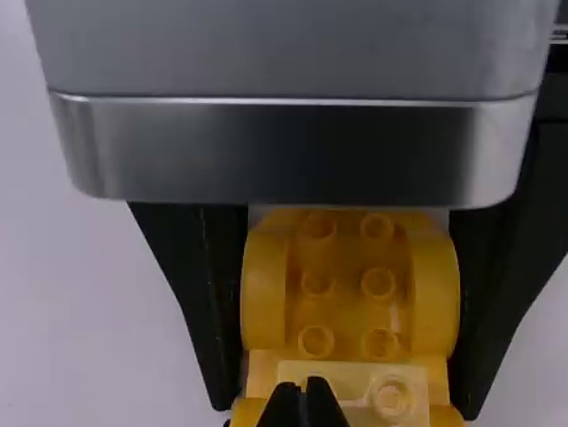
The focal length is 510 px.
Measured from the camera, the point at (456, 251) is 0.13 m away.
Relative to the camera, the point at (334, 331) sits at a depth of 0.13 m.
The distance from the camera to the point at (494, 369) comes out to 0.12 m.
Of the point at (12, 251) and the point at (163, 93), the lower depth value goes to the point at (163, 93).
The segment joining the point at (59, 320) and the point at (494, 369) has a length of 0.13 m.
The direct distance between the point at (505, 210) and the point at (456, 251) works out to 0.03 m.
